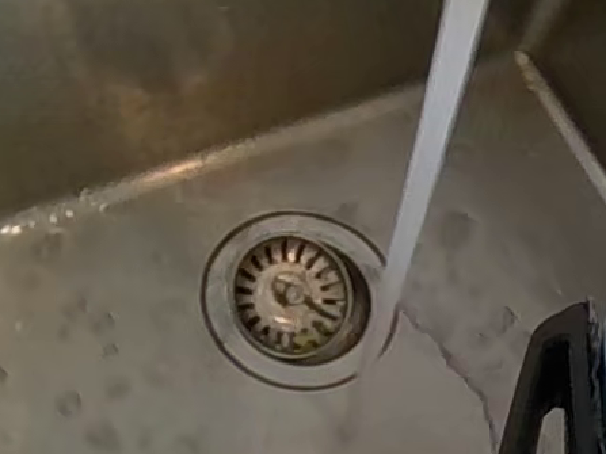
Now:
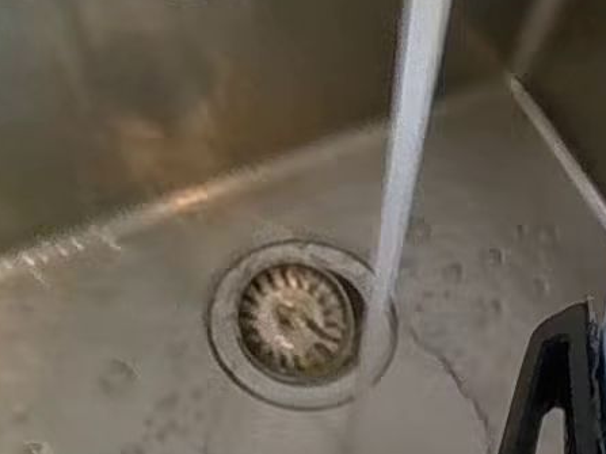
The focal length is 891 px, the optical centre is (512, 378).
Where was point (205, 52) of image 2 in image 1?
[207, 13]
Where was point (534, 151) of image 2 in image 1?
[540, 126]
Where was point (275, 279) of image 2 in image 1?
[273, 253]
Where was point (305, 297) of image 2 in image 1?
[303, 272]
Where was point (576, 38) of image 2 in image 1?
[590, 12]
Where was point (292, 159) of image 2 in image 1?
[291, 127]
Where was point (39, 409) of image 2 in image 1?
[26, 383]
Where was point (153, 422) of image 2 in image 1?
[145, 398]
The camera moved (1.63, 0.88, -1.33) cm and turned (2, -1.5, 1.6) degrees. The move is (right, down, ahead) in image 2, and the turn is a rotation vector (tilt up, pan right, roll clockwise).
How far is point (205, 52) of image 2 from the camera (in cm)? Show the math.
Same point in image 1: (207, 13)
Lens distortion: small
Corrected for the turn = (207, 13) rotated by (-2, 1.5, -1.6) degrees = (227, 60)
Parallax in x = 227 − 205 = 22 px
Pixels from centre = 227 − 512 = -285 px
Depth = (focal length × move right − pixels from centre × move ahead) ÷ parallax = (891 × 1.63 − (-285) × (-1.33)) ÷ 22 = (1452.33 − 379.05) ÷ 22 = 1073.28 ÷ 22 = 48.8 cm
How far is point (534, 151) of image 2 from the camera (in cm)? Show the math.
Same point in image 1: (540, 126)
Lens distortion: small
Corrected for the turn = (540, 126) rotated by (-2, 1.5, -1.6) degrees = (556, 158)
Parallax in x = 556 − 534 = 22 px
Pixels from centre = 556 − 512 = 44 px
Depth = (focal length × move right − pixels from centre × move ahead) ÷ parallax = (891 × 1.63 − 44 × (-1.33)) ÷ 22 = (1452.33 − (-58.52)) ÷ 22 = 1510.85 ÷ 22 = 68.7 cm
